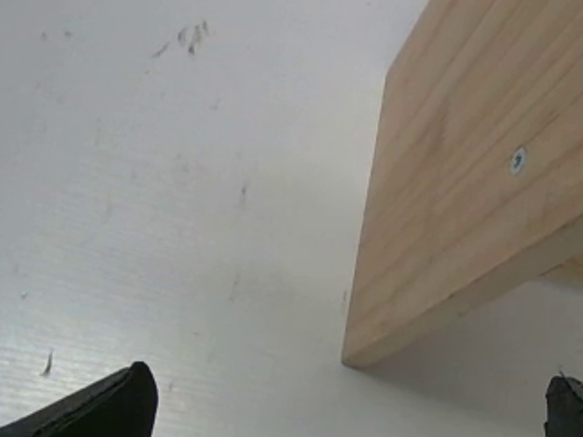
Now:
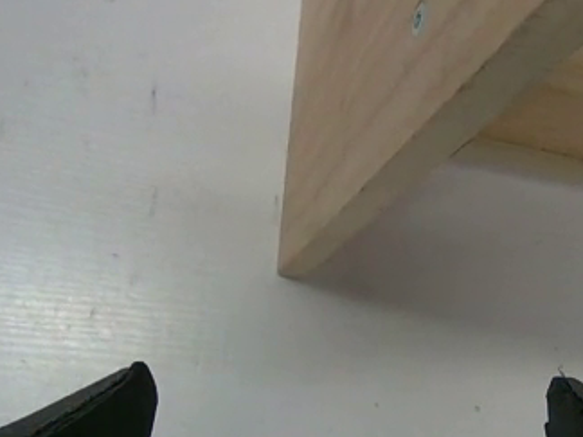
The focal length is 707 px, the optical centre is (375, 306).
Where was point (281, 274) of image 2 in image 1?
[345, 363]
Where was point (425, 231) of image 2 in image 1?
[478, 332]
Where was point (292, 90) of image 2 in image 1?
[366, 197]
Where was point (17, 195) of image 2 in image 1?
[115, 273]
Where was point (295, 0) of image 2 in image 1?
[374, 118]
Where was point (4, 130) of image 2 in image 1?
[111, 214]
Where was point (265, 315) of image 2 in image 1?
[327, 400]
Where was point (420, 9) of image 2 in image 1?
[520, 153]
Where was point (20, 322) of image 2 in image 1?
hidden
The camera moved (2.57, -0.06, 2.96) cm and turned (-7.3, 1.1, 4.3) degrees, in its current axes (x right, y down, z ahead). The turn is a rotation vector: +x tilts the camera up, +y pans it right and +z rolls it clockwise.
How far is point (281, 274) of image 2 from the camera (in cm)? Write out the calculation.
Same point in image 1: (345, 363)
Lens distortion: small
Corrected for the turn = (345, 363) rotated by (7.3, -1.1, -4.3) degrees = (332, 275)
Disparity in x = 332 - 281 = 51 px
Pixels from centre = 332 - 375 = -43 px
Depth = (focal length * move right - pixels from centre * move ahead) / disparity = (707 * 2.57 - (-43) * 2.96) / 51 = (1816.99 - (-127.28)) / 51 = 1944.27 / 51 = 38.1 cm
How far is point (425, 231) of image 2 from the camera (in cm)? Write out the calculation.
Same point in image 1: (478, 332)
Lens distortion: small
Corrected for the turn = (478, 332) rotated by (7.3, -1.1, -4.3) degrees = (463, 235)
Disparity in x = 463 - 425 = 38 px
Pixels from centre = 463 - 375 = 88 px
Depth = (focal length * move right - pixels from centre * move ahead) / disparity = (707 * 2.57 - 88 * 2.96) / 38 = (1816.99 - 260.48) / 38 = 1556.51 / 38 = 41.0 cm
